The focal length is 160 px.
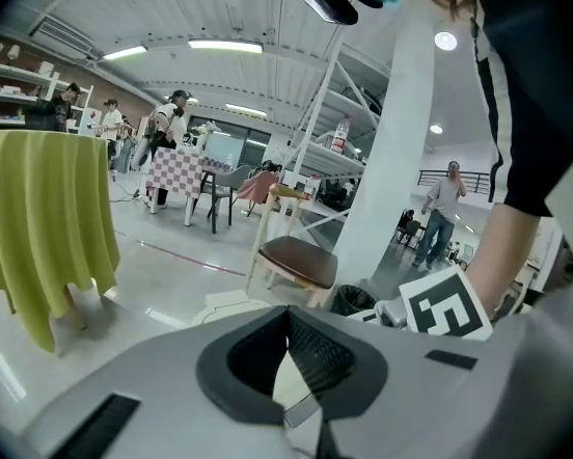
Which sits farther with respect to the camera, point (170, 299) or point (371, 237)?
point (371, 237)

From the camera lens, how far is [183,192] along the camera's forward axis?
1.41 metres

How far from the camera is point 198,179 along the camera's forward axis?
4.552 ft

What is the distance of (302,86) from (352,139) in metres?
2.33

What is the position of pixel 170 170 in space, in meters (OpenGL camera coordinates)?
(-1.199, 0.614, -1.359)

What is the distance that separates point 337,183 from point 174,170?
151.18 inches

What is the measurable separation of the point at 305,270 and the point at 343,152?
1.12 metres

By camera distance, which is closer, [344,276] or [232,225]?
[344,276]

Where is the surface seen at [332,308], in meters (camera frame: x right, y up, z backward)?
(0.300, -0.513, -0.938)

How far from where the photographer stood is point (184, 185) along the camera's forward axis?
139.4 cm

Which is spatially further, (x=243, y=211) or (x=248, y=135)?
(x=248, y=135)

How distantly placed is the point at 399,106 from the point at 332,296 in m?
1.36

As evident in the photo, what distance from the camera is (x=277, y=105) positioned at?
3531 millimetres

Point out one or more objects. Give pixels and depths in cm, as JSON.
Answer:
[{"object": "wooden chair", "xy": [296, 262], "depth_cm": 65.7}, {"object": "pale bin", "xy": [221, 302], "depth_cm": 34.2}, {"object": "black basket", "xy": [354, 300], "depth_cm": 91.4}, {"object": "white pillar", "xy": [389, 173], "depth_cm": 84.0}]

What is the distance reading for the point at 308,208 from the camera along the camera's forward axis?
115.5 cm

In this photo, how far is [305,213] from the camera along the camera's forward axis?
329.3 cm

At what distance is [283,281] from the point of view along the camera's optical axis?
1.19 m

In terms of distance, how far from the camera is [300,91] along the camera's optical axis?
287.2cm
